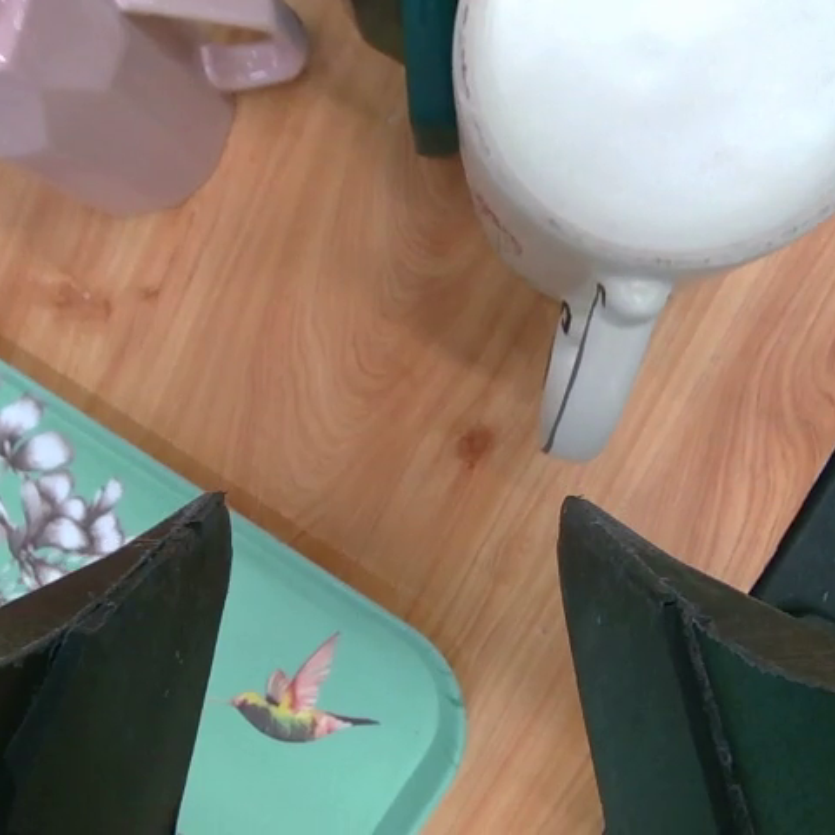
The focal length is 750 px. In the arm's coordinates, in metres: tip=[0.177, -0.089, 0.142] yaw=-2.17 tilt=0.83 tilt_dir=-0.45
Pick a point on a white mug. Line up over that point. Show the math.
White mug: at (681, 126)
Going straight down, the gripper lands at: (450, 446)
Error right in the picture ≈ 0.058 m
Error up in the picture ≈ 0.083 m
Picture right, in the arm's axes = (cos(yaw), sin(yaw)) = (cos(-2.17), sin(-2.17)) = (-0.564, -0.826)
Picture up, in the arm's axes = (-sin(yaw), cos(yaw)) = (0.826, -0.564)
Move = error right × picture right + error up × picture up = 0.058 × (-0.564, -0.826) + 0.083 × (0.826, -0.564) = (0.036, -0.095) m
Target = tip + move = (0.177, -0.089) + (0.036, -0.095) = (0.213, -0.184) m
Length of the move = √(0.036² + (-0.095)²) = 0.102 m
Lined up before moving (within 0.02 m)? 0.102 ≥ 0.02, so no
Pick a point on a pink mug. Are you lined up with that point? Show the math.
Pink mug: at (80, 86)
Going straight down, the gripper lands at: (450, 446)
Error right in the picture ≈ -0.097 m
Error up in the picture ≈ 0.105 m
Picture right, in the arm's axes = (cos(yaw), sin(yaw)) = (cos(-2.17), sin(-2.17)) = (-0.564, -0.826)
Picture up, in the arm's axes = (-sin(yaw), cos(yaw)) = (0.826, -0.564)
Move = error right × picture right + error up × picture up = -0.097 × (-0.564, -0.826) + 0.105 × (0.826, -0.564) = (0.141, 0.021) m
Target = tip + move = (0.177, -0.089) + (0.141, 0.021) = (0.318, -0.068) m
Length of the move = √(0.141² + 0.021²) = 0.143 m
Lined up (within 0.02 m)? 0.143 ≥ 0.02, so no
